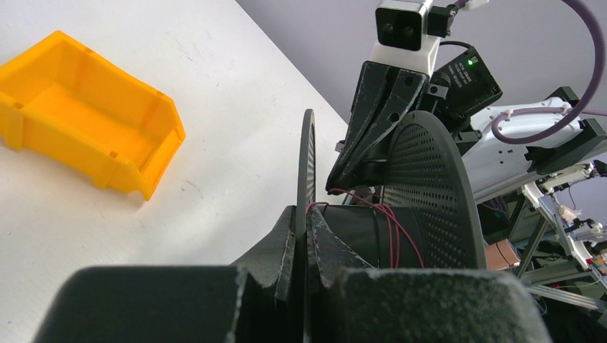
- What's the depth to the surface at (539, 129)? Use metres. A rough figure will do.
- 0.44 metres
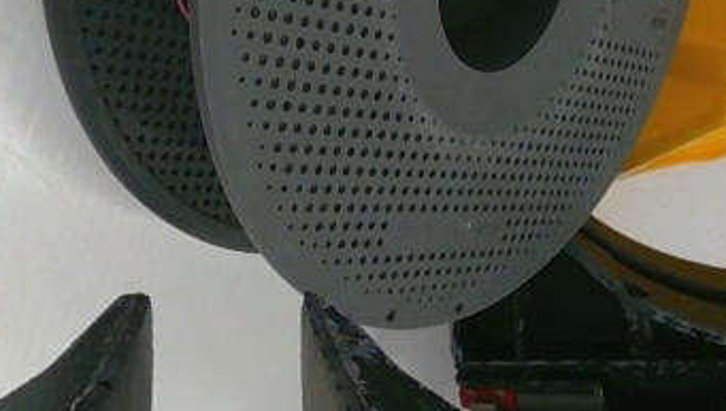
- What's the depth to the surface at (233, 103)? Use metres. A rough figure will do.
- 0.19 metres
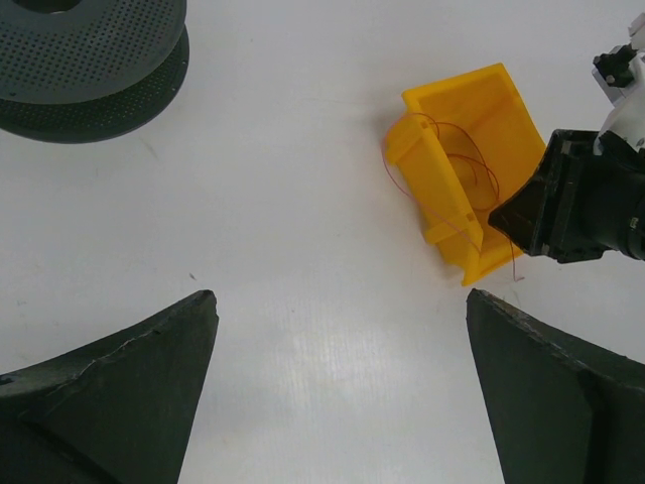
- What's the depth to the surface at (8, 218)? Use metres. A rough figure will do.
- 0.35 metres
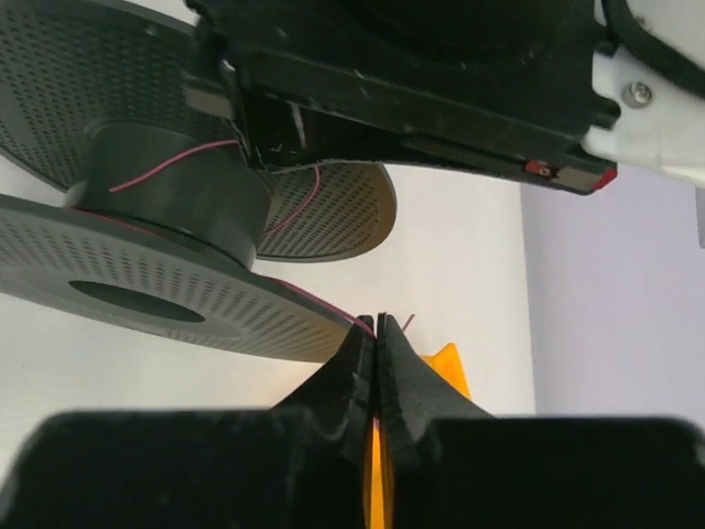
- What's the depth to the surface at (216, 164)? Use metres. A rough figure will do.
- 0.19 metres
